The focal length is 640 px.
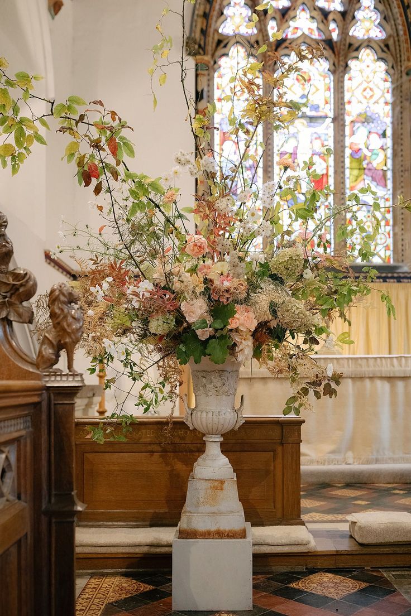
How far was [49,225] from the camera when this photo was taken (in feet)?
20.0

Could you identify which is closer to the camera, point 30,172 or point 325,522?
point 325,522

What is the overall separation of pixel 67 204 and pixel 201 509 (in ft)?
17.2

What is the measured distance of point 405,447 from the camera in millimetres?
5145

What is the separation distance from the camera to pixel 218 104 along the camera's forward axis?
28.9 feet

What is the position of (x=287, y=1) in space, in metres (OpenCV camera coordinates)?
(1.16, -4.32, 9.03)

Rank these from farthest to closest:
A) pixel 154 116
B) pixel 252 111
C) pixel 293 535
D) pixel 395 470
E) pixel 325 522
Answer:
1. pixel 154 116
2. pixel 395 470
3. pixel 325 522
4. pixel 293 535
5. pixel 252 111

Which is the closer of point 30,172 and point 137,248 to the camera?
point 137,248

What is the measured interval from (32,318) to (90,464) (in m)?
1.72

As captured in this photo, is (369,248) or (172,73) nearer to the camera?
(369,248)

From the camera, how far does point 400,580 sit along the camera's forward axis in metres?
2.75

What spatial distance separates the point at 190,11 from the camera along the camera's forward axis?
8438mm

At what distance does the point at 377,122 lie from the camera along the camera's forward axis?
8961 millimetres

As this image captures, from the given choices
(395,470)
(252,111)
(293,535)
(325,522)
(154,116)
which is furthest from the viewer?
(154,116)

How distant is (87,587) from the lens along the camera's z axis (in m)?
2.67

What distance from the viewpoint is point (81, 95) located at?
7570 mm

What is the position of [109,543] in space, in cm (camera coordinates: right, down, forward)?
(-43, 105, 286)

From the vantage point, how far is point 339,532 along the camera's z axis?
327cm

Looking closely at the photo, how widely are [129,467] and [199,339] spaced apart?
113cm

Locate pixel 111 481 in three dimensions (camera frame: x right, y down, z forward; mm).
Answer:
(-454, 844, 3113)

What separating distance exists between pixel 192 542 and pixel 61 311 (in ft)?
3.98

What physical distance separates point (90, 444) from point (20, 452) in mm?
1741

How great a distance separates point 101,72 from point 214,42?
6.15ft
